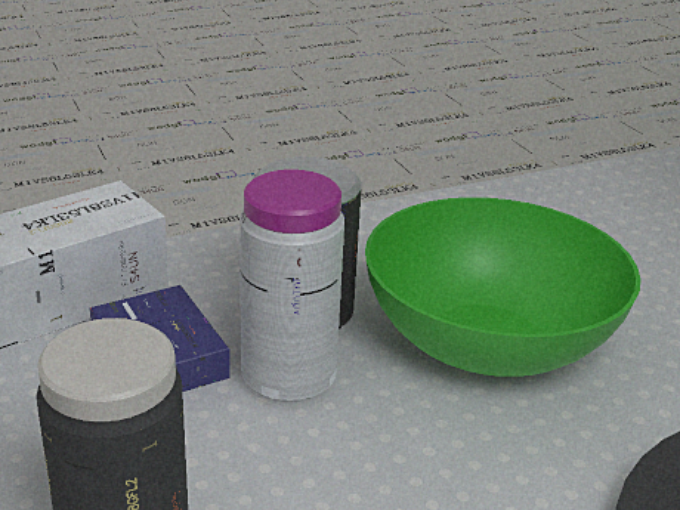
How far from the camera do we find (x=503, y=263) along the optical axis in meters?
0.73

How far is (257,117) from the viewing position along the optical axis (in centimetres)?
259.1

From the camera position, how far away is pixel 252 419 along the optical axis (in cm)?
59.6

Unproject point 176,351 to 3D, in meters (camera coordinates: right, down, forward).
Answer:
(-0.106, 0.062, 0.610)

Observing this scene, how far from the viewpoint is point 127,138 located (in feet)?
8.02

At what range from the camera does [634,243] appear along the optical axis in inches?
31.93

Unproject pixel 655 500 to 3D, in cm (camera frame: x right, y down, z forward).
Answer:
(16.9, 13.2, 53.6)

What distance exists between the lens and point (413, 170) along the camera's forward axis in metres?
2.34

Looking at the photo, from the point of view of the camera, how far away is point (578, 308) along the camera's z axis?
0.69m

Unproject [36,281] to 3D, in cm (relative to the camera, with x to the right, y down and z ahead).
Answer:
(-20.8, 1.8, 63.5)

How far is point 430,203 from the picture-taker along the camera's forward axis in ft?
2.35

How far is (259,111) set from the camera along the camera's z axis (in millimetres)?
2627
